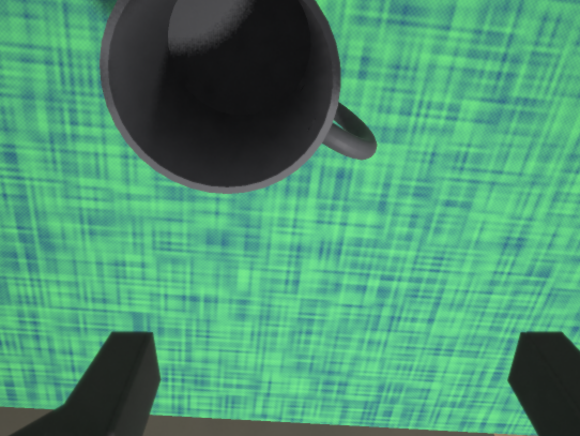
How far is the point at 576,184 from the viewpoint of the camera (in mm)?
323

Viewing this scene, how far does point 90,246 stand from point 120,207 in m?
0.04

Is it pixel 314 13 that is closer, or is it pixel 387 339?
pixel 314 13

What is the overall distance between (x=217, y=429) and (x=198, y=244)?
403mm

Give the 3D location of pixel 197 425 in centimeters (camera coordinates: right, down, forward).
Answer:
(-12.7, 28.3, 63.4)

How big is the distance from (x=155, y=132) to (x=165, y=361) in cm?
24.5

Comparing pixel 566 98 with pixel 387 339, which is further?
pixel 387 339

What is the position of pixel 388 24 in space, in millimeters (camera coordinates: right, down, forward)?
(58, -113, 270)

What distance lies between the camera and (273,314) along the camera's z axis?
0.37m

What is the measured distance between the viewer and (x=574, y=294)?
36.7 cm

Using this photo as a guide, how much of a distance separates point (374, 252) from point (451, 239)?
5.6 centimetres

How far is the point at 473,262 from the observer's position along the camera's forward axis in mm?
350

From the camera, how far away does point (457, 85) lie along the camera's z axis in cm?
28.8

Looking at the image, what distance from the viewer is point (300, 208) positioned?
32.4 cm

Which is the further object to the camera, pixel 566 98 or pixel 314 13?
pixel 566 98

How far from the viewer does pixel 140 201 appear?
0.32 meters

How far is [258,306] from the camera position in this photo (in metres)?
0.36
